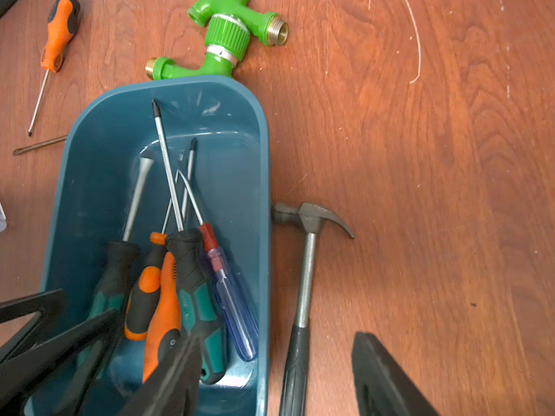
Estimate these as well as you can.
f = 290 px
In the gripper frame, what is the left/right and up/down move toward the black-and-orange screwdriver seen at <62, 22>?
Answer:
Shift 251 mm left and 101 mm up.
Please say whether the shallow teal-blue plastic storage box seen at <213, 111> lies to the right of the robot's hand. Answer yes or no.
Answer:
no
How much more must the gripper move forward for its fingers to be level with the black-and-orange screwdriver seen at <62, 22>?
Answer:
304 mm from the fingertips.
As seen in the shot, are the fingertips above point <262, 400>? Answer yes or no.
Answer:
Yes.
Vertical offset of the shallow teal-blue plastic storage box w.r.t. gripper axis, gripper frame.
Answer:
Shift 35 mm up to line up.
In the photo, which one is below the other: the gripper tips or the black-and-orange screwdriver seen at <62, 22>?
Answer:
The gripper tips appear below the black-and-orange screwdriver seen at <62, 22> in the photo.
